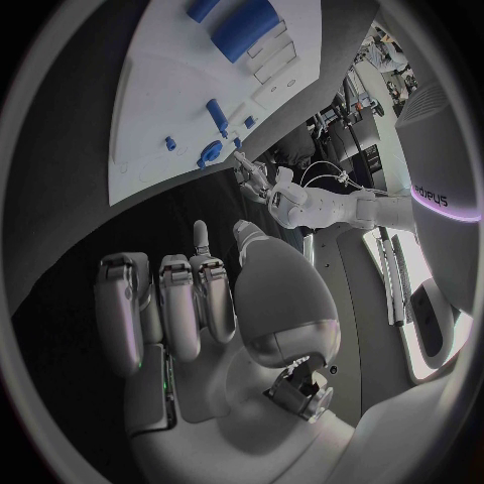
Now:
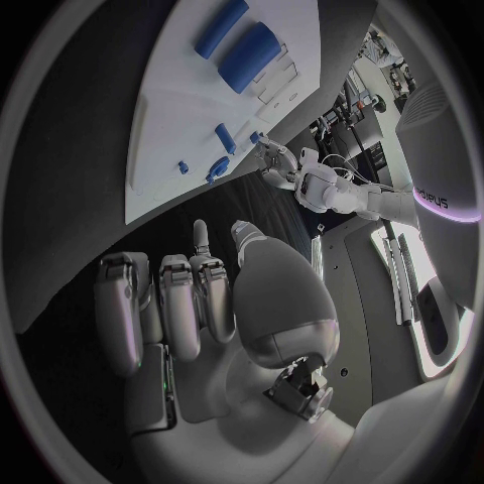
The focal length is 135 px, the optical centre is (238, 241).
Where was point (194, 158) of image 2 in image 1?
[183, 136]
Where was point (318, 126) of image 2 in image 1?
[315, 124]
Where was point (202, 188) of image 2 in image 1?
[193, 173]
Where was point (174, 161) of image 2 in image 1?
[161, 137]
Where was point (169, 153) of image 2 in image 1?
[156, 127]
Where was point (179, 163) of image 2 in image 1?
[166, 139]
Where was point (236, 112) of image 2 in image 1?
[230, 90]
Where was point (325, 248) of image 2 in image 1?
[317, 246]
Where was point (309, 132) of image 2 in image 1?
[306, 129]
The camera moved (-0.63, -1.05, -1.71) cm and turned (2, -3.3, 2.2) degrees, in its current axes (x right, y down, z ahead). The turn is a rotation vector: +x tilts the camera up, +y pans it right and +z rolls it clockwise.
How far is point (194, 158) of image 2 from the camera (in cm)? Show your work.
Match in image 1: (183, 136)
Lens distortion: too large to triangulate
Estimated depth ≈ 20.1 cm
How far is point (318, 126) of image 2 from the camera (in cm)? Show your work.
Match in image 1: (315, 124)
Lens distortion: too large to triangulate
Estimated depth ≈ 123.2 cm
